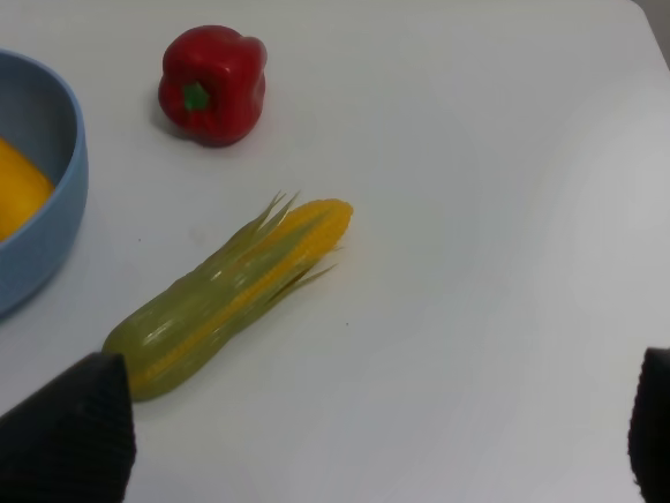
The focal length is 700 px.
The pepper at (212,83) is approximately 7.5 centimetres in width.
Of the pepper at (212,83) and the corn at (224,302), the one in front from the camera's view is the corn.
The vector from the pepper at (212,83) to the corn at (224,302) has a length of 17.3 centimetres.
